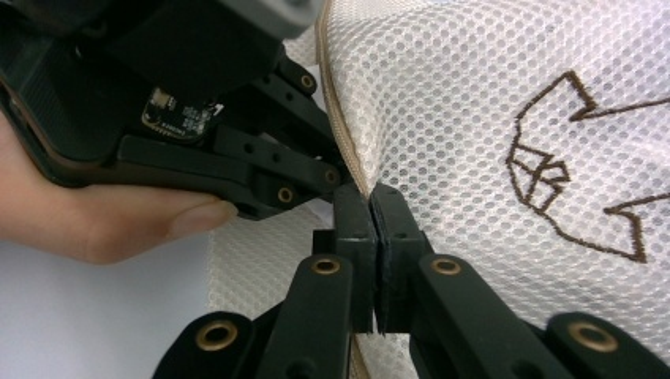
[request] How much distance lies between the surface at column 433, row 111 and the brown stitched emblem located at column 569, row 158, point to point? (in meters) Answer in a sentence.
[reply] The distance of the surface at column 433, row 111 from the brown stitched emblem located at column 569, row 158 is about 0.059 meters.
[request] How far is the brown stitched emblem located at column 569, row 158 from me, looking through this camera? (in meters) Answer in a sentence.
[reply] The brown stitched emblem located at column 569, row 158 sits 0.138 meters from the camera.
[request] I'd like the distance from the camera to the surface at column 620, row 120. (in meters) Answer in a sentence.
[reply] Looking through the camera, the surface at column 620, row 120 is about 0.137 meters away.
